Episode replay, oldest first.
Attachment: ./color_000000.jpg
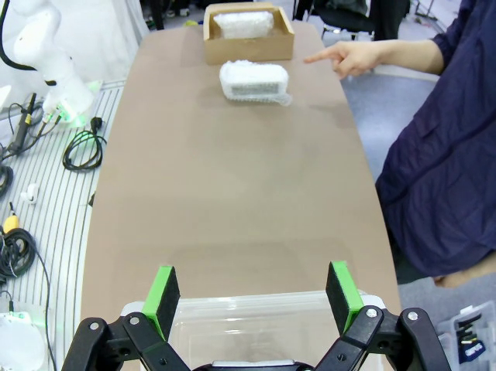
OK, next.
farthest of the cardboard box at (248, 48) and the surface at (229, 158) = cardboard box at (248, 48)
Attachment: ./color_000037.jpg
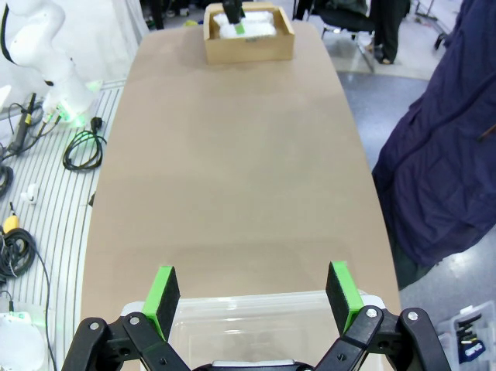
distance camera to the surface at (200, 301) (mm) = 453
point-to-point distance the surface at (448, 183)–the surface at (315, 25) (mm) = 2432
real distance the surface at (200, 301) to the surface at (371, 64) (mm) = 2437
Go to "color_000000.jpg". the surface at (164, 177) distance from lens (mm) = 572
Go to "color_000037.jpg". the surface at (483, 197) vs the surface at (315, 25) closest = surface at (483, 197)
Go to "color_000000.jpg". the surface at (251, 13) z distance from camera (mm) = 747
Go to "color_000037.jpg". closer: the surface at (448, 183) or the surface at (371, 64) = surface at (448, 183)
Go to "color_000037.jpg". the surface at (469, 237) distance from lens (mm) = 483
